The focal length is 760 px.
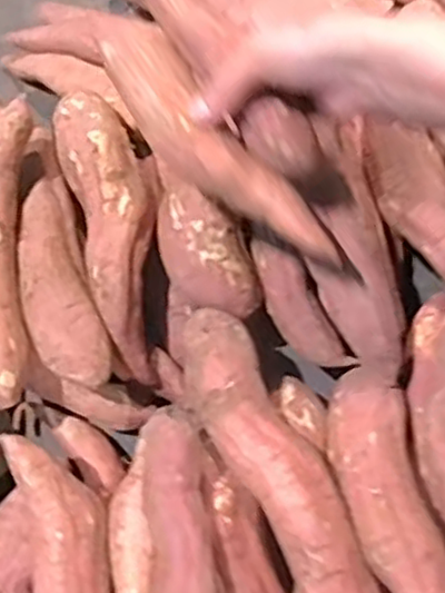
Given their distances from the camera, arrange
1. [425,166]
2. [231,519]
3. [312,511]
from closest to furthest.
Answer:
1. [312,511]
2. [231,519]
3. [425,166]

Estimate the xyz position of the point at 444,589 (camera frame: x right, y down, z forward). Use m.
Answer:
(0.127, 0.167, 0.429)

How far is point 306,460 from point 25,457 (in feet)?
0.573

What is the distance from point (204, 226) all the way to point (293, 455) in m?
0.166

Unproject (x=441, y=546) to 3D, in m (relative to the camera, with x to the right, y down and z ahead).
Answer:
(0.129, 0.148, 0.444)

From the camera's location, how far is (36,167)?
1.837 ft

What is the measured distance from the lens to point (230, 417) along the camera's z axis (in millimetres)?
478

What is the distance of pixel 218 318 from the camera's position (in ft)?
1.665

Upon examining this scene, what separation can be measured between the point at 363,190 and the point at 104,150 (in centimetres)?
19.3

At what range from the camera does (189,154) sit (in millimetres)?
448

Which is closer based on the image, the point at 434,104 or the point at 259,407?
the point at 434,104

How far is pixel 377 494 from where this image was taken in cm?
45.8

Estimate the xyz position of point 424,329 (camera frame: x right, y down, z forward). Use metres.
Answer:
(0.148, 0.025, 0.550)

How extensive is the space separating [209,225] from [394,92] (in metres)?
0.170

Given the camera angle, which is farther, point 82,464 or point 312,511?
point 82,464

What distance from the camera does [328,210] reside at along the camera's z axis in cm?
51.4

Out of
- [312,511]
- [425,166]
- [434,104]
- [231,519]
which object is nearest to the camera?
[434,104]

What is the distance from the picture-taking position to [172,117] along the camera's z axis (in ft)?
1.480

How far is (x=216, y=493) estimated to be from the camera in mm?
497

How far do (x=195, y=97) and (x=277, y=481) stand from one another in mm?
236

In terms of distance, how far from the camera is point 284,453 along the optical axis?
464mm

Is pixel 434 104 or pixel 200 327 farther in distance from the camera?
pixel 200 327

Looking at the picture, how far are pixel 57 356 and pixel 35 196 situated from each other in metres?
0.119
